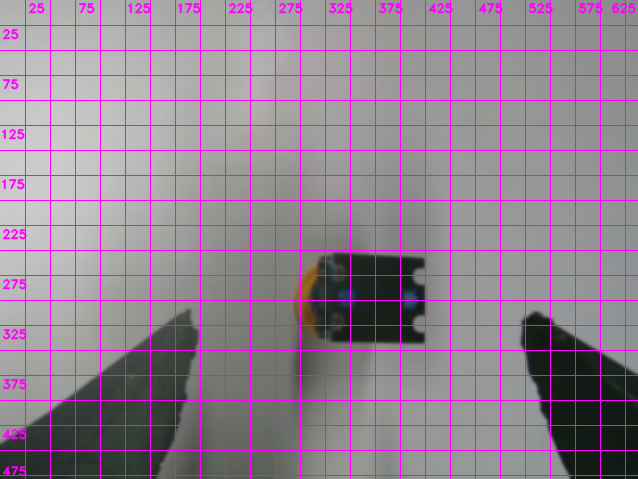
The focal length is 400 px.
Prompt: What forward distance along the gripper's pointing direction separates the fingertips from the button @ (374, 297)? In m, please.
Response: About 0.029 meters

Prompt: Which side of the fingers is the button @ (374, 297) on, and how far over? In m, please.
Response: Right 0.010 meters

